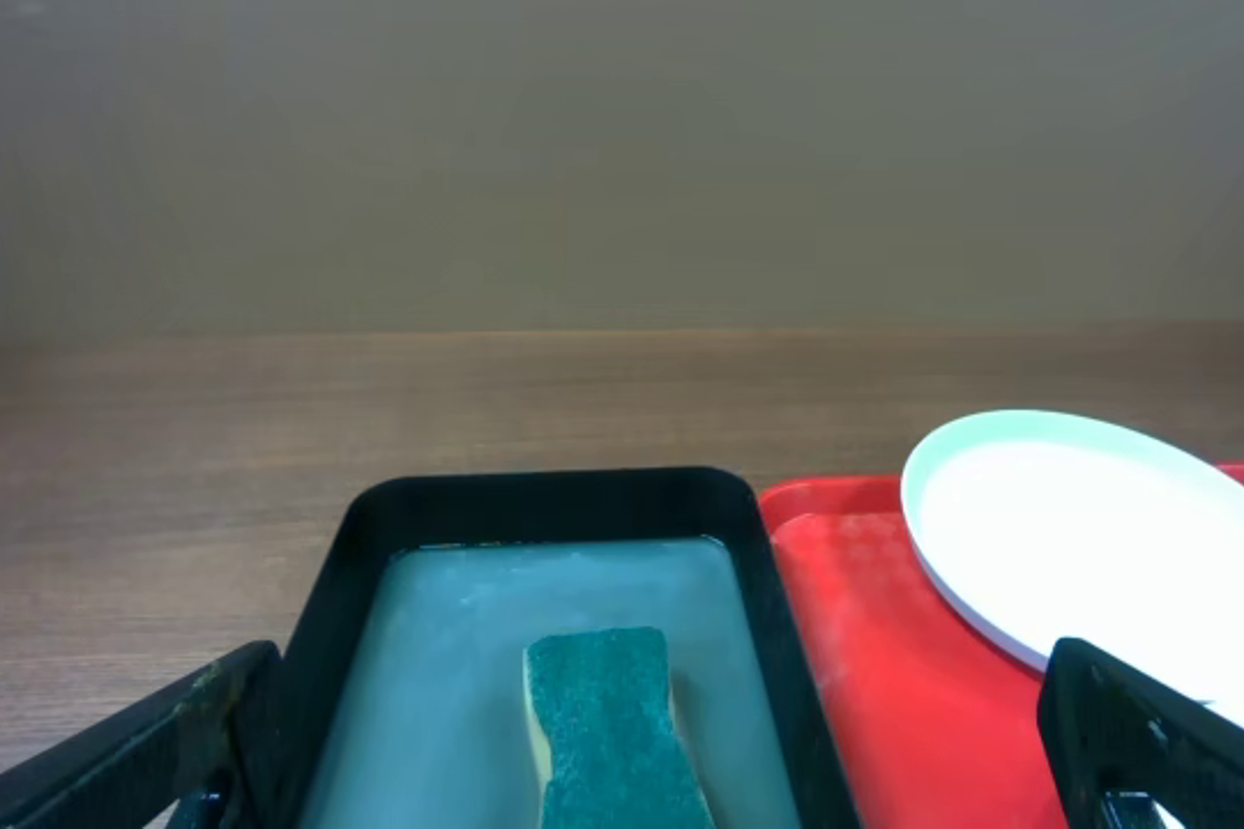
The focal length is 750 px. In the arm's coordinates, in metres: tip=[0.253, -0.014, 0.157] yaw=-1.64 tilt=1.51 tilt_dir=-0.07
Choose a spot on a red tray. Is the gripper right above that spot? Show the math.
Red tray: at (927, 691)
Going straight down, the gripper lands: below the picture
Gap right in the picture ≈ 0.108 m
Gap up in the picture ≈ 0.141 m
Picture right, in the arm's axes = (cos(yaw), sin(yaw)) = (cos(-1.64), sin(-1.64)) = (-0.069, -0.998)
Picture up, in the arm's axes = (-sin(yaw), cos(yaw)) = (0.998, -0.069)
Move = gap right × picture right + gap up × picture up = 0.108 × (-0.069, -0.998) + 0.141 × (0.998, -0.069) = (0.133, -0.118) m
Goal = tip + move = (0.253, -0.014) + (0.133, -0.118) = (0.386, -0.132) m
Length of the move = √(0.133² + (-0.118)²) = 0.178 m
Lined up (within 0.02 m)? 0.178 ≥ 0.02, so no
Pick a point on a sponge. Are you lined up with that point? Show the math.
Sponge: at (613, 770)
Going straight down, the gripper lands: below the picture
Gap right in the picture ≈ -0.014 m
Gap up in the picture ≈ 0.084 m
Picture right, in the arm's axes = (cos(yaw), sin(yaw)) = (cos(-1.64), sin(-1.64)) = (-0.069, -0.998)
Picture up, in the arm's axes = (-sin(yaw), cos(yaw)) = (0.998, -0.069)
Move = gap right × picture right + gap up × picture up = -0.014 × (-0.069, -0.998) + 0.084 × (0.998, -0.069) = (0.085, 0.008) m
Goal = tip + move = (0.253, -0.014) + (0.085, 0.008) = (0.338, -0.006) m
Length of the move = √(0.085² + 0.008²) = 0.085 m
Lined up (within 0.02 m)? 0.085 ≥ 0.02, so no
